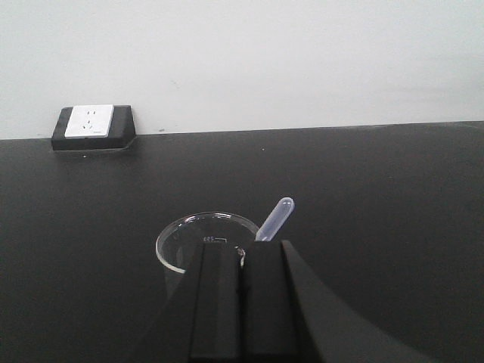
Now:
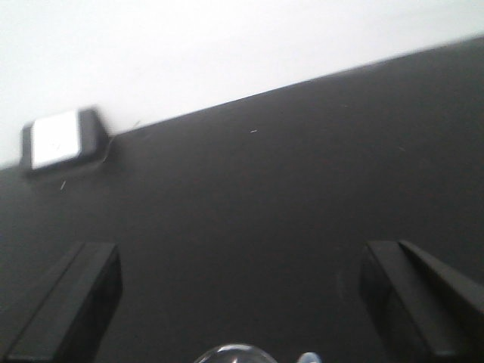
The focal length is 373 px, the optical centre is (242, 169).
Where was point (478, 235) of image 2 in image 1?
[440, 232]
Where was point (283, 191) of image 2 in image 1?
[278, 186]
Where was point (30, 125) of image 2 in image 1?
[69, 107]
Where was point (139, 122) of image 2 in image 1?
[163, 130]
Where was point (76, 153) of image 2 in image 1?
[103, 136]
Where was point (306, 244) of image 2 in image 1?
[291, 218]
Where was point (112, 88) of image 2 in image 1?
[150, 93]
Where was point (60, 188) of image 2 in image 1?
[81, 159]
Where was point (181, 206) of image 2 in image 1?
[186, 183]
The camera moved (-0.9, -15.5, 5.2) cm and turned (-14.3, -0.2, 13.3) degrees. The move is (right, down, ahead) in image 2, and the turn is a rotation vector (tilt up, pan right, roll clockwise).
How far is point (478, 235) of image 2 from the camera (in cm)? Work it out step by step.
Match in image 1: (440, 232)
Lens distortion: small
Without the rotation = (440, 232) rotated by (14.3, 0.2, -13.3) degrees = (441, 91)
Disparity in y = 91 - 235 = -144 px
Pixels from centre = 91 - 169 = -78 px
Depth = (focal length * move down - pixels from centre * move ahead) / disparity = (373 * (-15.5) - (-78) * 5.2) / (-144) = (-5781.5 - (-405.6)) / (-144) = -5375.9 / (-144) = 37.3 cm
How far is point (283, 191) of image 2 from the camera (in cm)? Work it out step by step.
Match in image 1: (278, 186)
Lens distortion: small
Without the rotation = (278, 186) rotated by (14.3, 0.2, -13.3) degrees = (272, 83)
Disparity in y = 83 - 191 = -108 px
Pixels from centre = 83 - 169 = -86 px
Depth = (focal length * move down - pixels from centre * move ahead) / disparity = (373 * (-15.5) - (-86) * 5.2) / (-108) = (-5781.5 - (-447.2)) / (-108) = -5334.3 / (-108) = 49.4 cm
